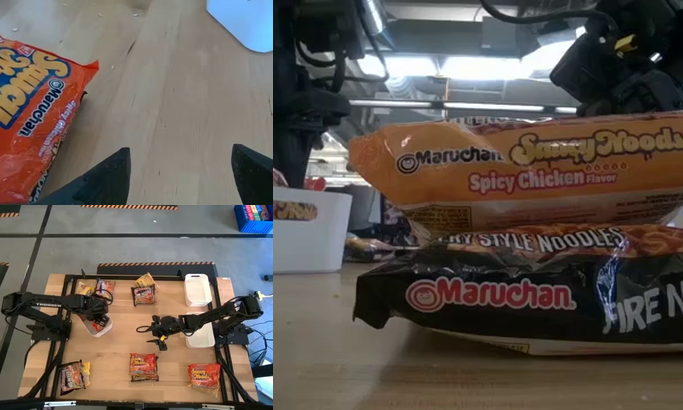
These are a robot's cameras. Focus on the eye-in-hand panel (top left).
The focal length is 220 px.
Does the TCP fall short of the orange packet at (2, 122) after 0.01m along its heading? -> yes
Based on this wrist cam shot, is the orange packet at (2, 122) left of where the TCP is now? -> yes
